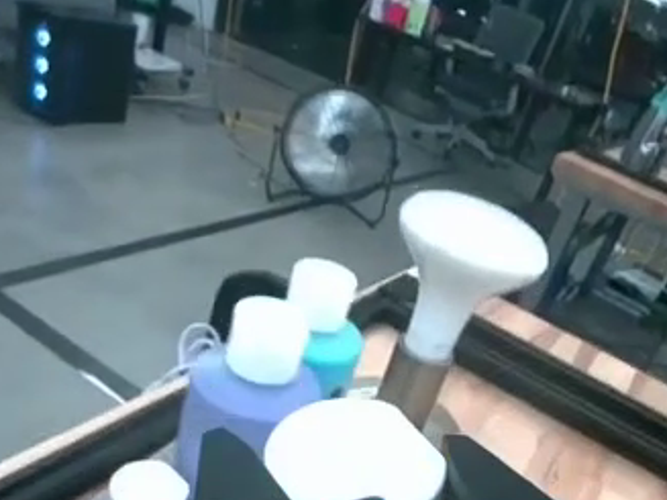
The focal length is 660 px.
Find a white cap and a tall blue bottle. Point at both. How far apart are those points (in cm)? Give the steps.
White cap: pixel (270, 325), depth ≈ 23.0 cm
Tall blue bottle: pixel (251, 376), depth ≈ 23.4 cm
Offset across the image ≈ 1.9 cm
Depth offset = 23.4 - 23.0 = 0.4 cm
Straight-line distance = √(offset across the image² + depth offset²) = √(1.9² + 0.4²) = 1.9 cm
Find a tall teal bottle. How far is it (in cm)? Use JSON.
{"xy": [325, 282], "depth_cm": 27.4}
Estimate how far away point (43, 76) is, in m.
2.930
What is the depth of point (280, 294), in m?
0.518
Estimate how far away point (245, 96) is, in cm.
413.2
